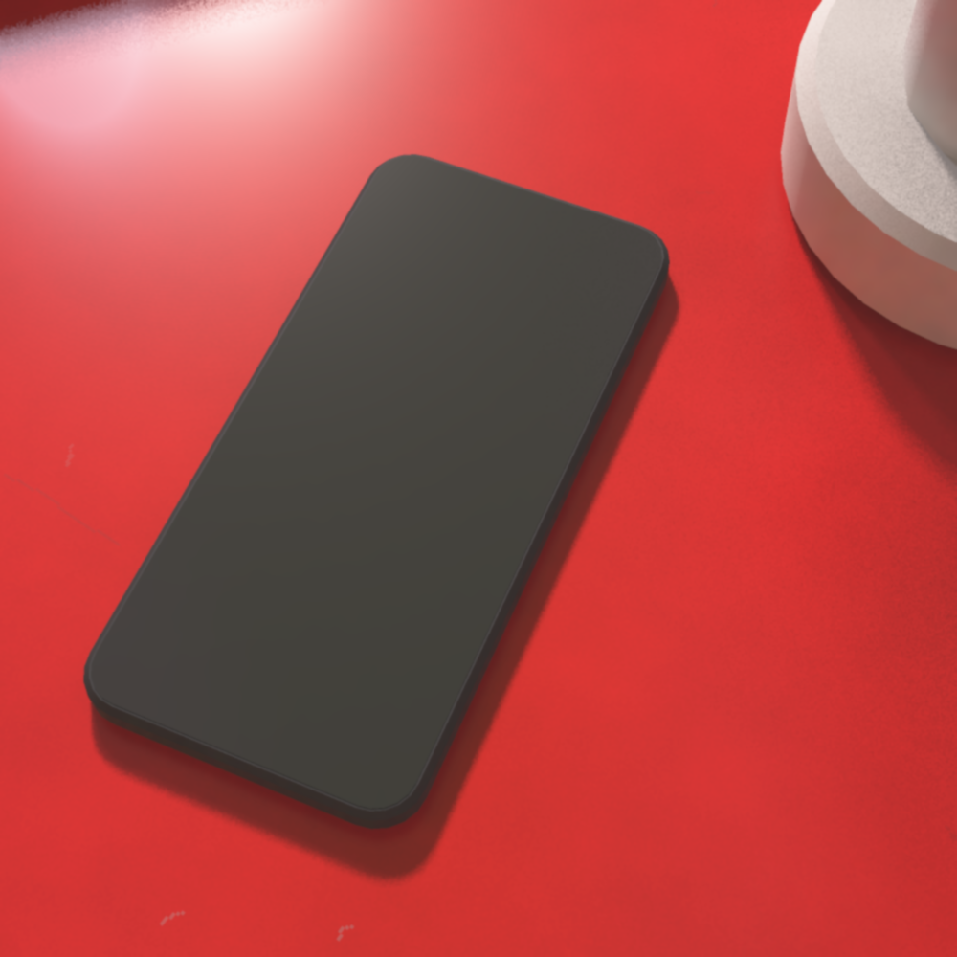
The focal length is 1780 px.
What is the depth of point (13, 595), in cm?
39.1
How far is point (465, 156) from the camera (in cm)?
45.0
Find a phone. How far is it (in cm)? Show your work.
Position in the image: (382, 491)
Edge pixels: (234, 408), (541, 551)
Apparent size = √((541 - 234)² + (551 - 408)²) = 339 px
True size ≈ 7.8 cm
Distance from the camera = focal length × true size / apparent size = 1780 × 7.8 / 339 = 41.0 cm
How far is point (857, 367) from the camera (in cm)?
41.6
